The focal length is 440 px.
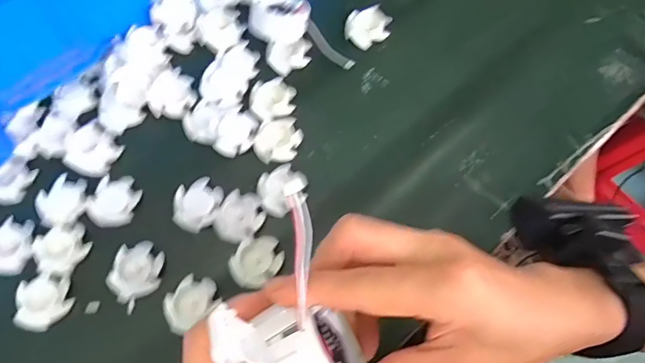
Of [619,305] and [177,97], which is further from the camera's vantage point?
[177,97]

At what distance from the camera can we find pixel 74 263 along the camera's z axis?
0.364 metres

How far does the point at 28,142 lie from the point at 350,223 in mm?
344

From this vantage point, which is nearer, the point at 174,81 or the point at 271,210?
the point at 271,210

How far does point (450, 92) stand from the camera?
399 mm

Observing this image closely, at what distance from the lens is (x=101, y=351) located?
1.132 ft

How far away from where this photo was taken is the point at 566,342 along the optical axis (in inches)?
8.12

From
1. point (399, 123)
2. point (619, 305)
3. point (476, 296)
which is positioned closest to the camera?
point (476, 296)

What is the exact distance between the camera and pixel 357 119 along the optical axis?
1.361 ft

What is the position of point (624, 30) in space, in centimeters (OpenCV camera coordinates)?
(29.7, -14.8, 42.8)

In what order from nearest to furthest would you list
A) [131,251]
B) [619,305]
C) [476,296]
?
[476,296], [619,305], [131,251]

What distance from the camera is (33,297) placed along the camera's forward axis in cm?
34.7

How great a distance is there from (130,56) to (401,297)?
349 mm

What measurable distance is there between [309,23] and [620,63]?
301mm

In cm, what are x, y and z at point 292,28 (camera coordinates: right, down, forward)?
(-2.9, -14.9, 42.6)

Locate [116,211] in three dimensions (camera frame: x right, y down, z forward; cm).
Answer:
(-17.8, 2.6, 37.5)

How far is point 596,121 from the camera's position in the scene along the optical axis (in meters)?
0.394

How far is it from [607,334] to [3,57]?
47.4 cm

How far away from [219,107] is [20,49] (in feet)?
0.555

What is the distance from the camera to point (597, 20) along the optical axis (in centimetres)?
44.1

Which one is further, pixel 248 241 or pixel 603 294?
pixel 248 241

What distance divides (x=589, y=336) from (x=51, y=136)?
17.31 inches

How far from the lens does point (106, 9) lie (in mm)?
397
